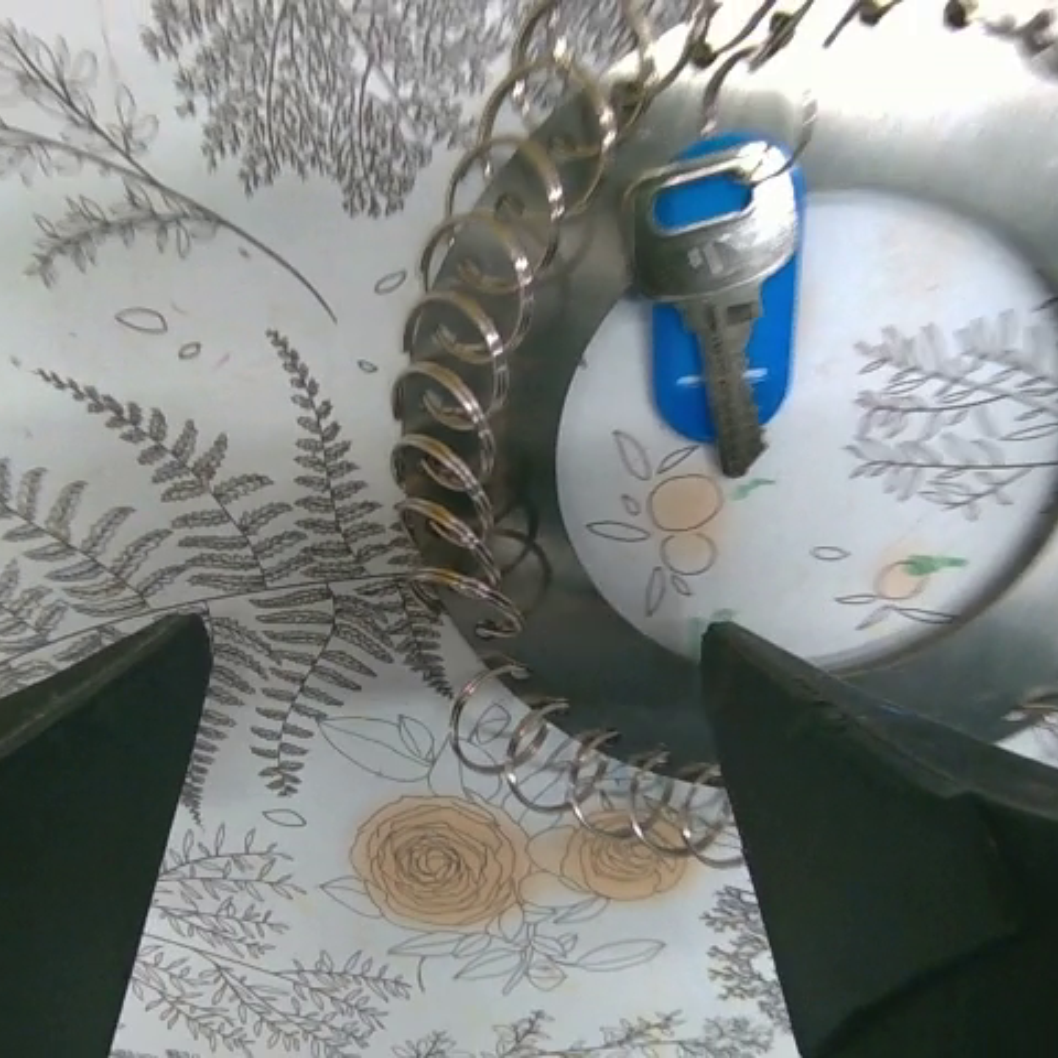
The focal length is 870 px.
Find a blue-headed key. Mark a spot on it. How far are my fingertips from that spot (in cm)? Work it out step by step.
Where the fingertips would meet: at (450, 641), depth ≈ 14.9 cm
Blue-headed key: at (713, 225), depth ≈ 12.8 cm
Ahead = object depth − fingertip depth = 12.8 − 14.9 = -2.1 cm
Right of the fingertips ≈ 3.9 cm
Down from the fingertips ≈ -6.4 cm
Straight-line distance = √(ahead² + right² + down²) = √((-2.1)² + 3.9² + (-6.4)²) = 7.8 cm
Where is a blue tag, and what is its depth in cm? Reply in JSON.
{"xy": [679, 386], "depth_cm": 14.2}
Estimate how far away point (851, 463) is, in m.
0.149
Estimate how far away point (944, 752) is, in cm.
8.9
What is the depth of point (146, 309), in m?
0.148
